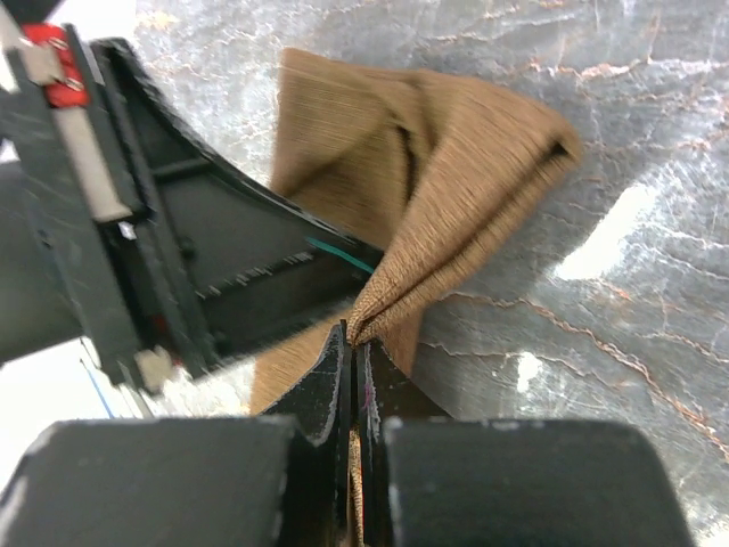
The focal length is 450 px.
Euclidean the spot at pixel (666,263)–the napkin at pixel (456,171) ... 6.4 cm.
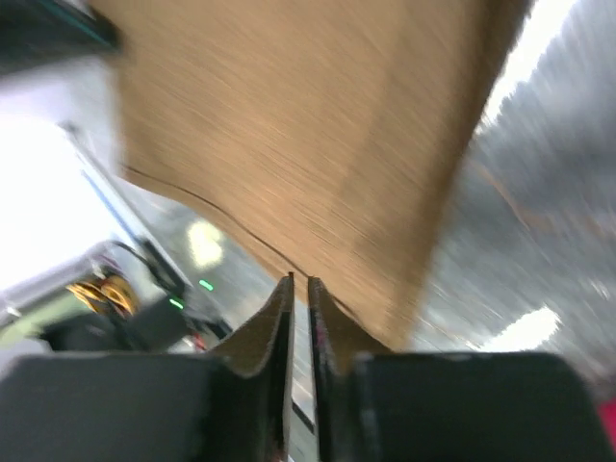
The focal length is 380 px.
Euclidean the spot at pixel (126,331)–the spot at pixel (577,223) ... 41.1 cm.
